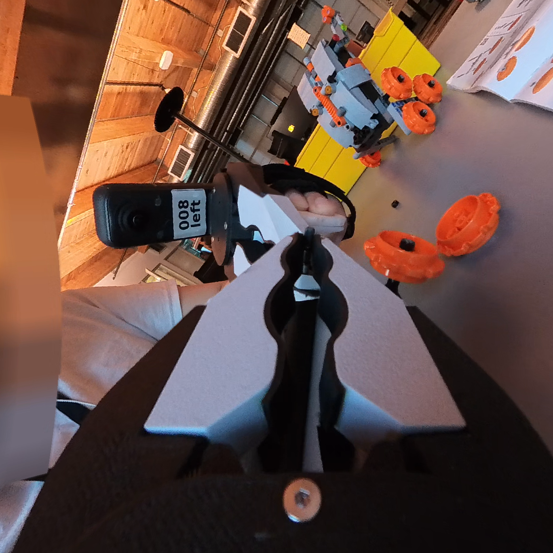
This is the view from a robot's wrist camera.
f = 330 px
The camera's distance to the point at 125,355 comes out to 408 mm.
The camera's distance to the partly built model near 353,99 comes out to 348 mm.
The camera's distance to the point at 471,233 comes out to 161 mm.
